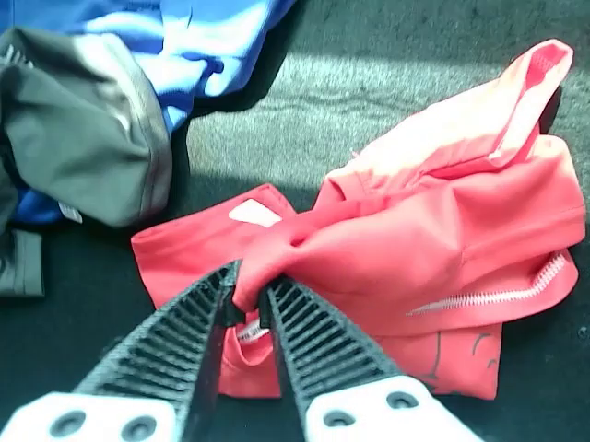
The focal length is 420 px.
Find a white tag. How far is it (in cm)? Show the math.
Position in the image: (253, 212)
Endpoints: (235, 207), (281, 217)
Apparent span = sqrt((281 - 235)^2 + (217 - 207)^2) = 47 px
True span: about 3.0 cm
Depth = focal length * true span / apparent span = 420 * 3.0 / 47 = 26.8 cm
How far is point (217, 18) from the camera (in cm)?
27.2
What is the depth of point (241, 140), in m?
0.29
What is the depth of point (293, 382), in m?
0.09
